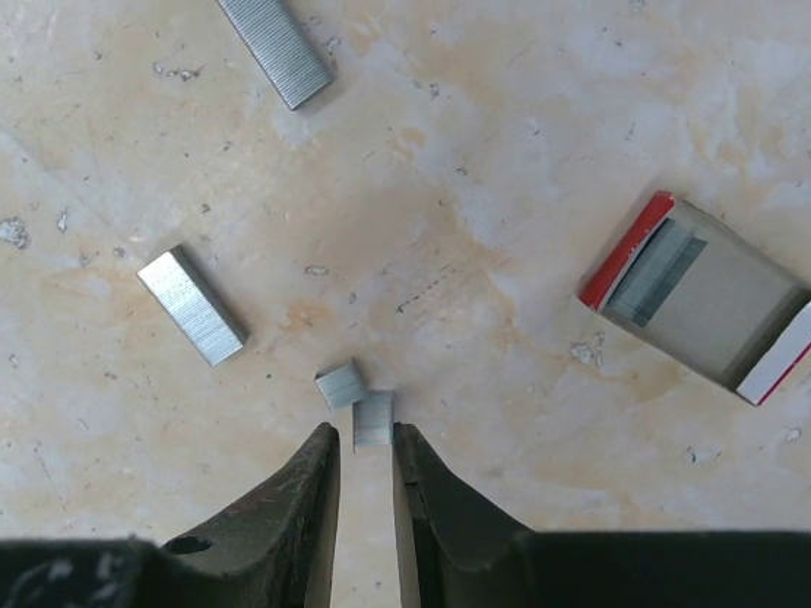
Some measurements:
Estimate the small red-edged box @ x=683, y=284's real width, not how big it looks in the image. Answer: Somewhere near 38 millimetres.
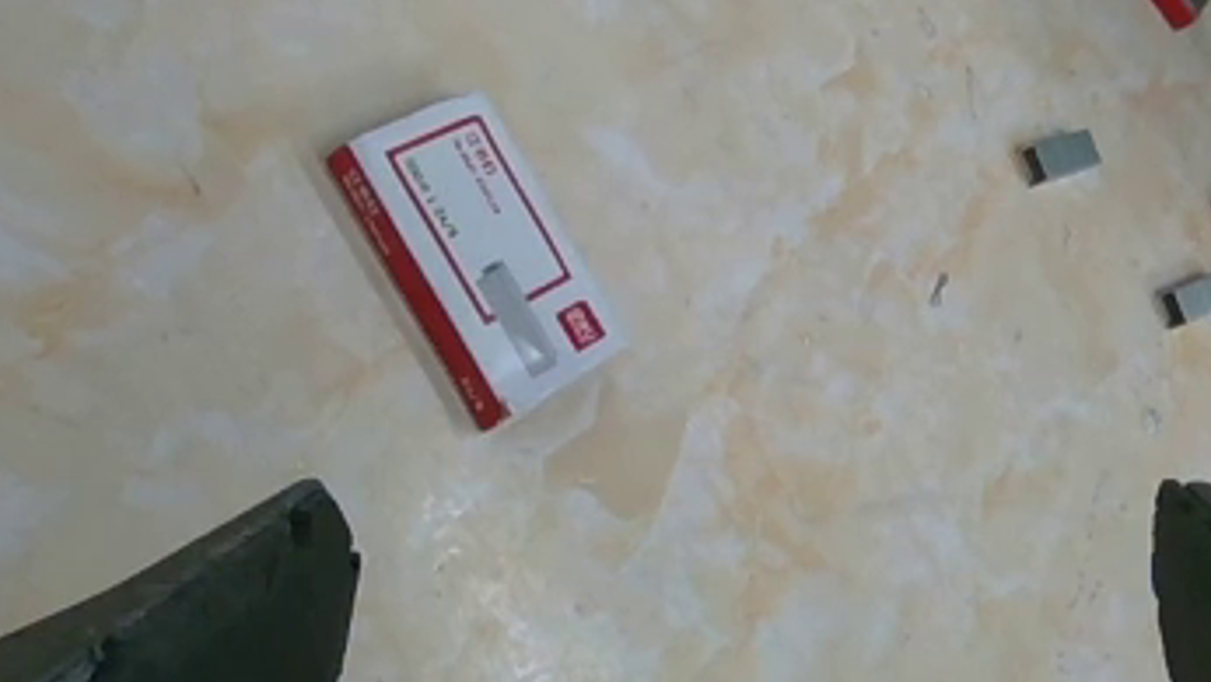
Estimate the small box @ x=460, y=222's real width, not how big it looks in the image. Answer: Somewhere near 39 millimetres.
